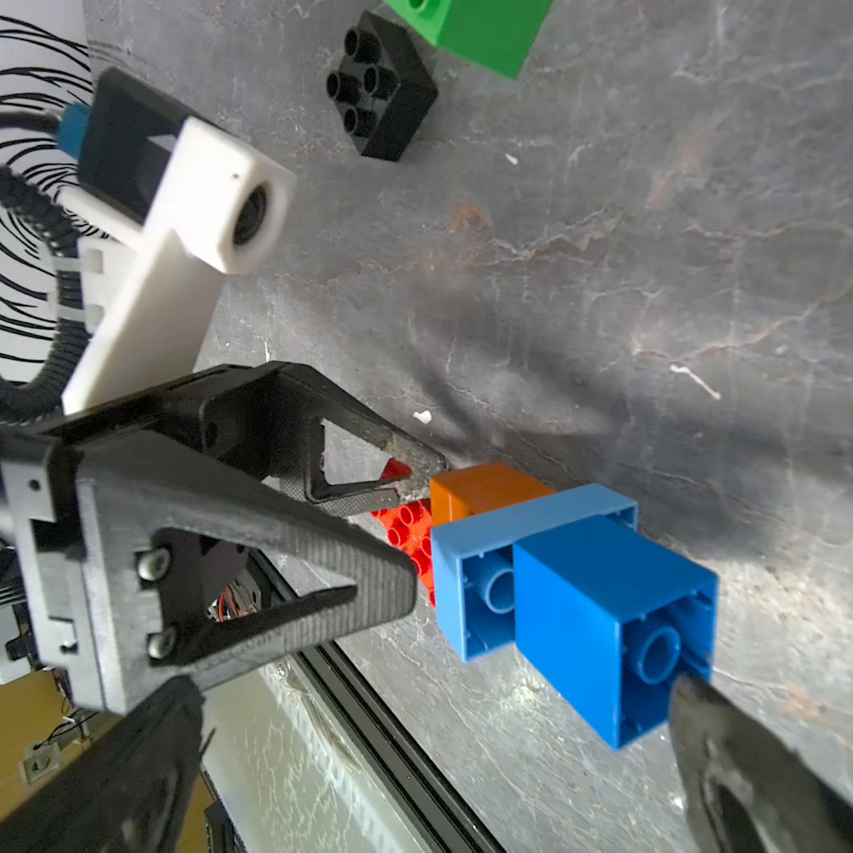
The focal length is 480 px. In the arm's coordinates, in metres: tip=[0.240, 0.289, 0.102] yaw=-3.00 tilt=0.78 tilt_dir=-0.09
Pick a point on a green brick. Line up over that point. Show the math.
Green brick: pixel (485, 30)
Going straight down, the gripper lands at: (541, 607)
Error right in the picture ≈ -0.051 m
Error up in the picture ≈ 0.137 m
Picture right, in the arm's axes = (cos(yaw), sin(yaw)) = (cos(-3.00), sin(-3.00)) = (-0.990, -0.141)
Picture up, in the arm's axes = (-sin(yaw), cos(yaw)) = (0.141, -0.990)
Move = error right × picture right + error up × picture up = -0.051 × (-0.990, -0.141) + 0.137 × (0.141, -0.990) = (0.070, -0.128) m
Target = tip + move = (0.240, 0.289) + (0.070, -0.128) = (0.310, 0.161) m
Length of the move = √(0.070² + (-0.128)²) = 0.146 m
Lined up before moving (within 0.02 m)? 0.146 ≥ 0.02, so no
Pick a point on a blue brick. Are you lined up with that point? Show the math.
Blue brick: pixel (618, 599)
Going straight down, the gripper lands at: (541, 607)
Error right in the picture ≈ 0.018 m
Error up in the picture ≈ 0.012 m
Picture right, in the arm's axes = (cos(yaw), sin(yaw)) = (cos(-3.00), sin(-3.00)) = (-0.990, -0.141)
Picture up, in the arm's axes = (-sin(yaw), cos(yaw)) = (0.141, -0.990)
Move = error right × picture right + error up × picture up = 0.018 × (-0.990, -0.141) + 0.012 × (0.141, -0.990) = (-0.016, -0.014) m
Target = tip + move = (0.240, 0.289) + (-0.016, -0.014) = (0.224, 0.275) m
Length of the move = √((-0.016)² + (-0.014)²) = 0.021 m
Lined up (within 0.02 m)? 0.021 ≥ 0.02, so no
